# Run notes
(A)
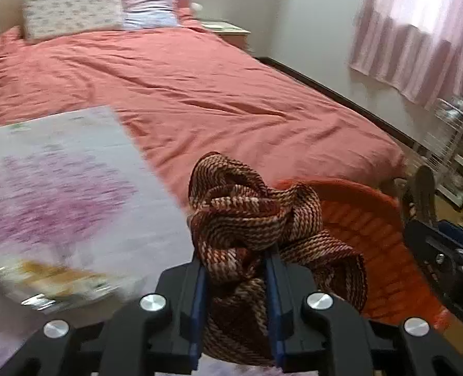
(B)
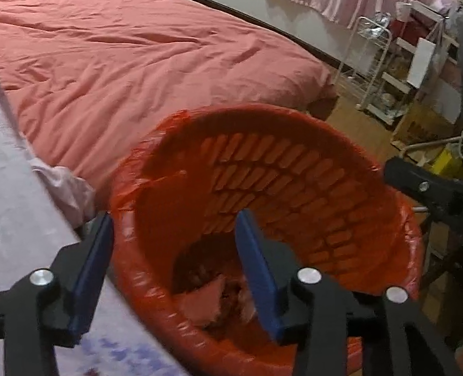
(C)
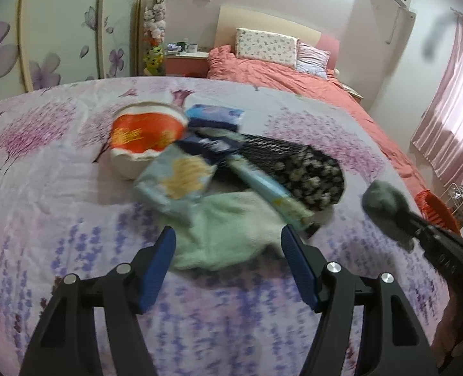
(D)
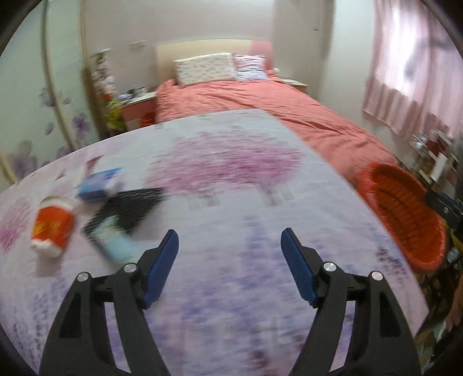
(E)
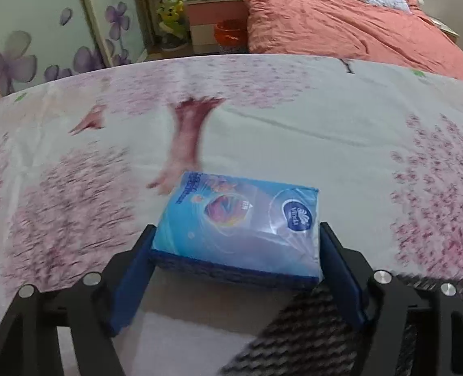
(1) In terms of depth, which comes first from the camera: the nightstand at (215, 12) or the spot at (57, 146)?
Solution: spot at (57, 146)
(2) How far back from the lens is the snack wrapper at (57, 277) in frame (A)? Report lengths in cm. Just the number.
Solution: 23.3
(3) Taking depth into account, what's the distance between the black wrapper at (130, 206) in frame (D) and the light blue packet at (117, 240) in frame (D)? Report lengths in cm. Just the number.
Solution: 5.7
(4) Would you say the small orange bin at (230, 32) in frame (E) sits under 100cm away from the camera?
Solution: No
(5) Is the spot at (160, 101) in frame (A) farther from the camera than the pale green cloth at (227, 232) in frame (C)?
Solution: Yes
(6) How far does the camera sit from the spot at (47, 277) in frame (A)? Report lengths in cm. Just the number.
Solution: 23.0
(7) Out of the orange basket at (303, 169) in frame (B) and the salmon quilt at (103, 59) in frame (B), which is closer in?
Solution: orange basket
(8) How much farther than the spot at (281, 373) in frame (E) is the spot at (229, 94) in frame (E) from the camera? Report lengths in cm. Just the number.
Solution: 11.5
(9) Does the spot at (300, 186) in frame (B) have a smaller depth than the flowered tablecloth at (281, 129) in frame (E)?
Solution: No
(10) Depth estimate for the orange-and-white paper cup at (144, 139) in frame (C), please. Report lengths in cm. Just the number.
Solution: 17.3
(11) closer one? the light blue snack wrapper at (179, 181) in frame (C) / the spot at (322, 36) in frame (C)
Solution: light blue snack wrapper at (179, 181) in frame (C)
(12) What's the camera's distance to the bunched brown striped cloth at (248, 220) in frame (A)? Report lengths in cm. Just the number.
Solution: 10.8
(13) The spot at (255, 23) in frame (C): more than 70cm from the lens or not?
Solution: Yes
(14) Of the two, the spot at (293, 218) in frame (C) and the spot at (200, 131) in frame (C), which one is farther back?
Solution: spot at (200, 131) in frame (C)
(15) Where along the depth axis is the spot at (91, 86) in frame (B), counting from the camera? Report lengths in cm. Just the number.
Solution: 68.5
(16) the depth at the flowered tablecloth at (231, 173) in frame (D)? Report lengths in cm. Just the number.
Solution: 25.3
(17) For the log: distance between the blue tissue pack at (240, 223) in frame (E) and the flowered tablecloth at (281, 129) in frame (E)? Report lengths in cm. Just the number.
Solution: 9.8
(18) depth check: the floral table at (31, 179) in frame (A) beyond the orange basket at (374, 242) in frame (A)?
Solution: No
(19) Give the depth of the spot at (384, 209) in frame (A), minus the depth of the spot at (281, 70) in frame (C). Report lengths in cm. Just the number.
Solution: -114.5
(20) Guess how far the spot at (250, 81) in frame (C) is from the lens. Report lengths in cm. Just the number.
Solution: 116.8
